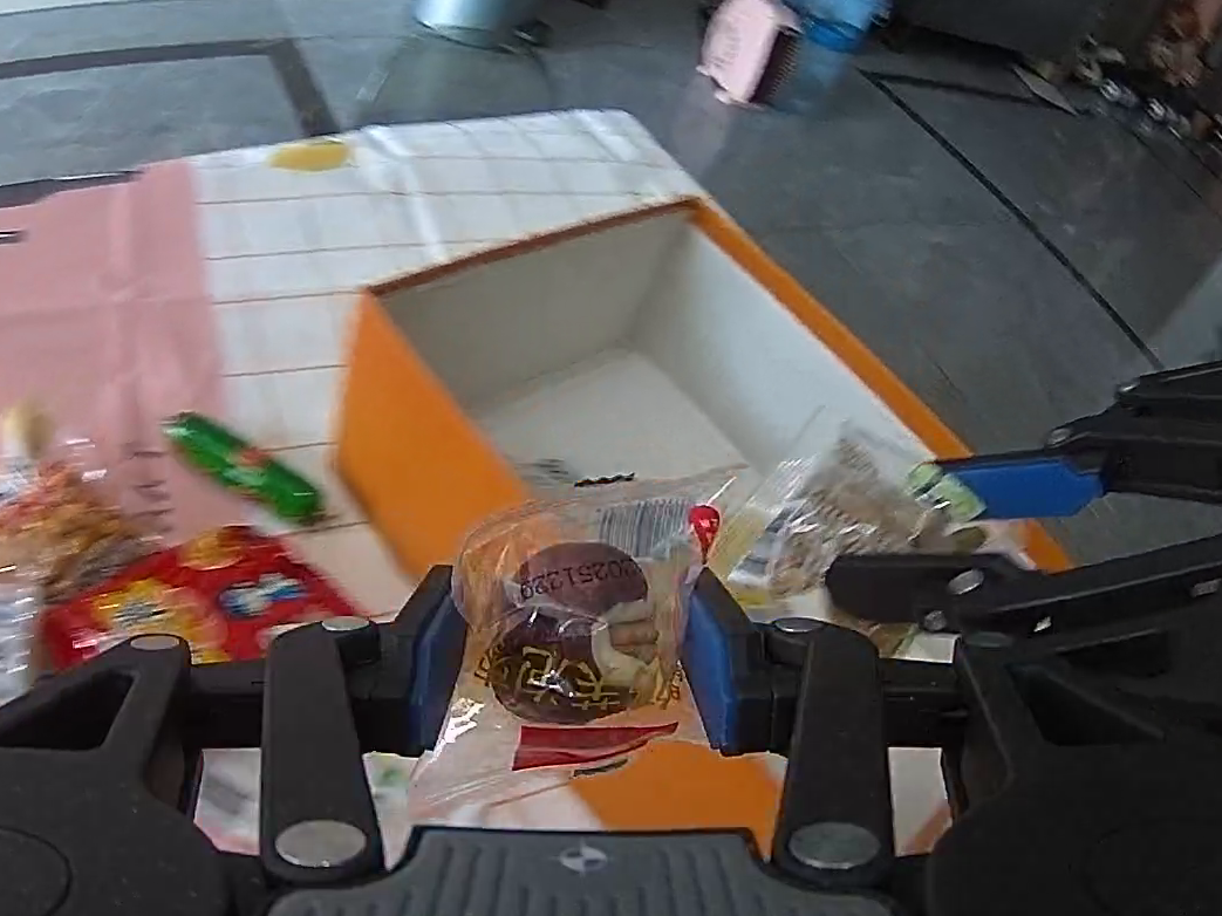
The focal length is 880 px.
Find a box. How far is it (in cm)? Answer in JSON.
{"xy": [639, 342], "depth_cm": 52.3}
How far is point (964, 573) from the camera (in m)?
0.153
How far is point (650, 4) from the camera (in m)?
2.058
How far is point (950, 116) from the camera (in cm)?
227.2
